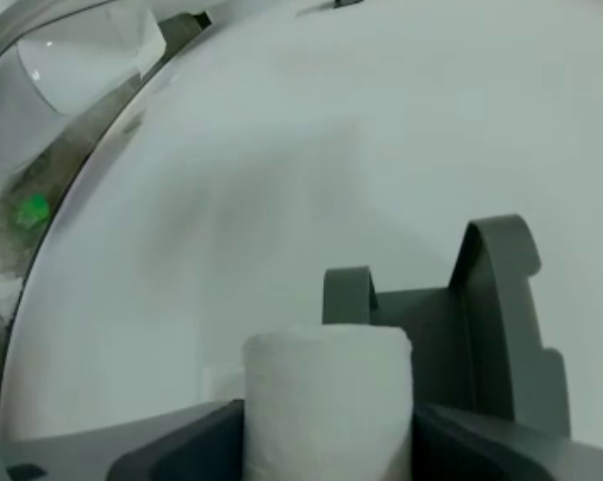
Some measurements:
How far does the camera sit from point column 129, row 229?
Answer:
35.8 cm
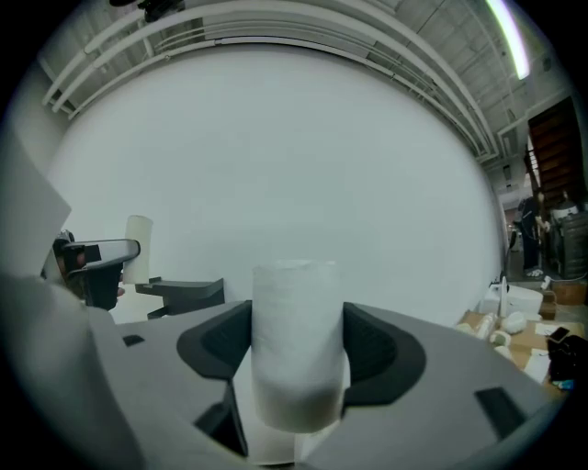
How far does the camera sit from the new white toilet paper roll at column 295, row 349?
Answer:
6.6 cm
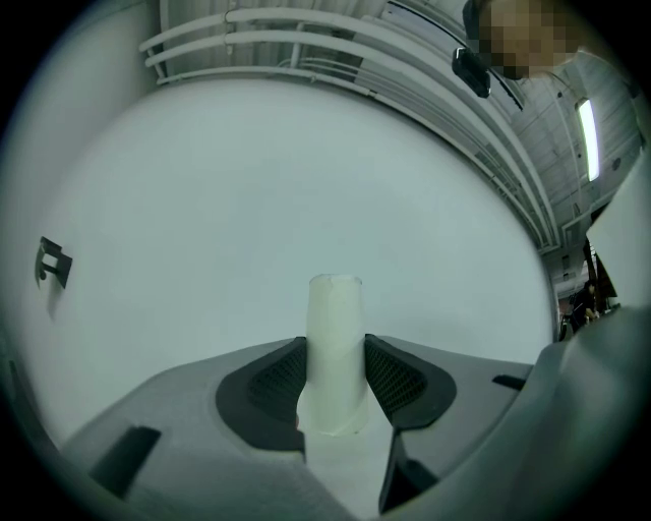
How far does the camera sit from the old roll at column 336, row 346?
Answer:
9.9 cm
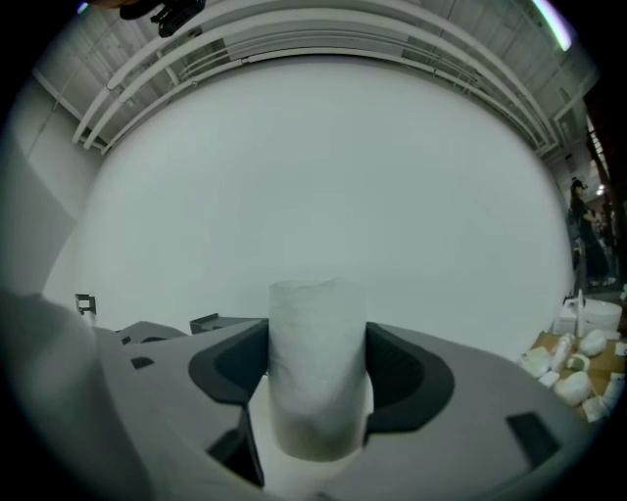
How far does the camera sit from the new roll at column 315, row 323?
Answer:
8.7 cm
